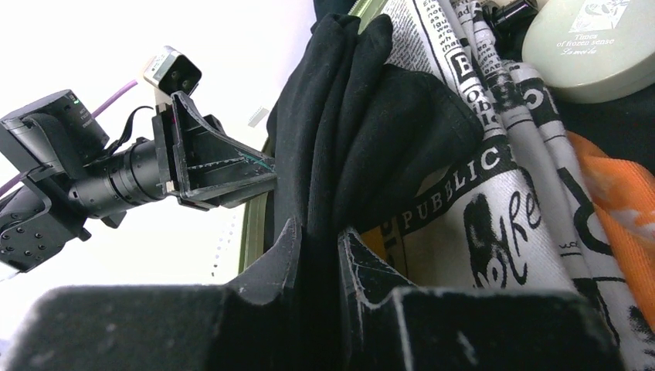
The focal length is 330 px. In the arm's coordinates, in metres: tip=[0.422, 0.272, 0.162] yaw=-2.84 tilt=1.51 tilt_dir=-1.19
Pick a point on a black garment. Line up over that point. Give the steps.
Black garment: pixel (371, 125)
Going straight down, the gripper lands at: (416, 254)
Error right in the picture ≈ 0.033 m, ignoring height (the point only appears left of the landing spot because of the viewpoint)
Error up in the picture ≈ 0.037 m
Picture right, in the arm's axes = (cos(yaw), sin(yaw)) = (cos(-2.84), sin(-2.84)) = (-0.955, -0.297)
Picture up, in the arm's axes = (-sin(yaw), cos(yaw)) = (0.297, -0.955)
Move = error right × picture right + error up × picture up = 0.033 × (-0.955, -0.297) + 0.037 × (0.297, -0.955) = (-0.021, -0.045) m
New position = tip + move = (0.422, 0.272) + (-0.021, -0.045) = (0.401, 0.227) m
Distance to move = √((-0.021)² + (-0.045)²) = 0.050 m
Lined up already (within 0.02 m)? 0.050 ≥ 0.02, so no
